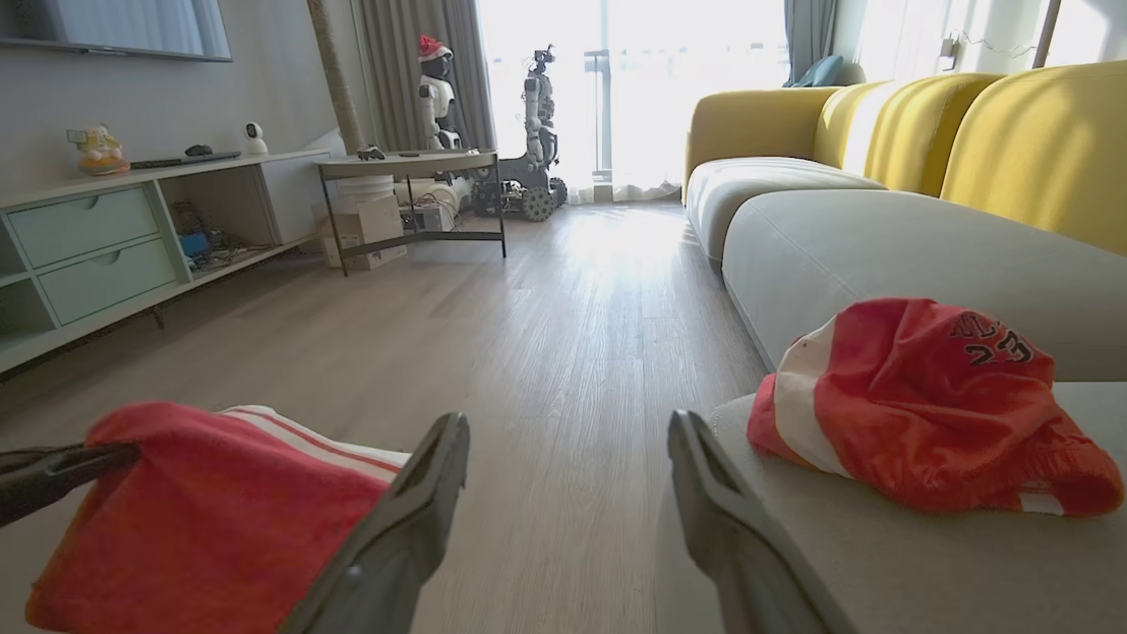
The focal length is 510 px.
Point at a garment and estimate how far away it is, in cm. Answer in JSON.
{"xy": [906, 404], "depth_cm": 28.9}
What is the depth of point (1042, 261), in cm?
75.0
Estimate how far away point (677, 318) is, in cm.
161.5
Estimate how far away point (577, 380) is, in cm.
128.3
